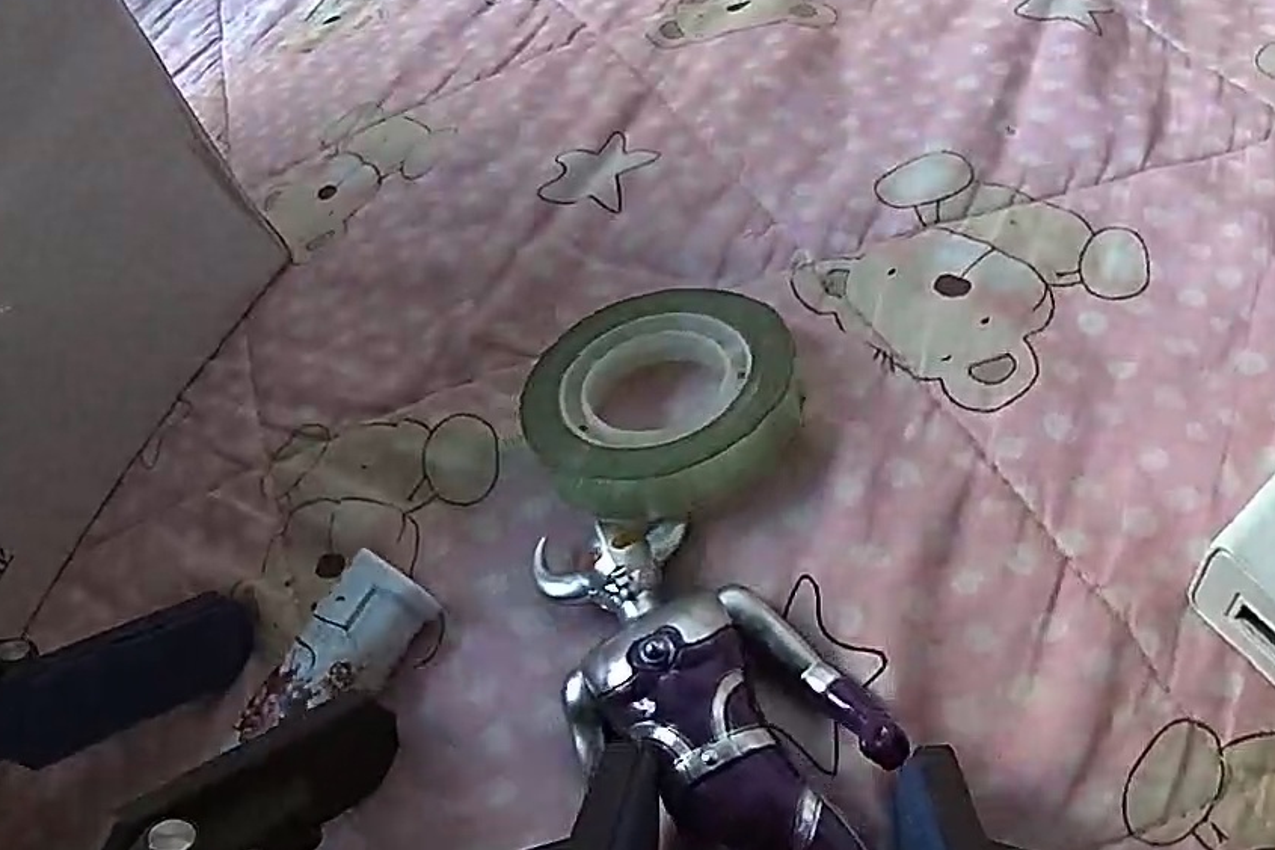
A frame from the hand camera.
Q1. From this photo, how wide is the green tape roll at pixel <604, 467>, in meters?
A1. 0.05 meters

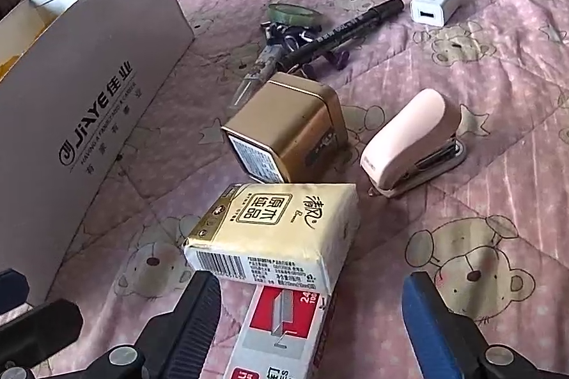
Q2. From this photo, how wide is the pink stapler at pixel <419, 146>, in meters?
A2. 0.06 meters

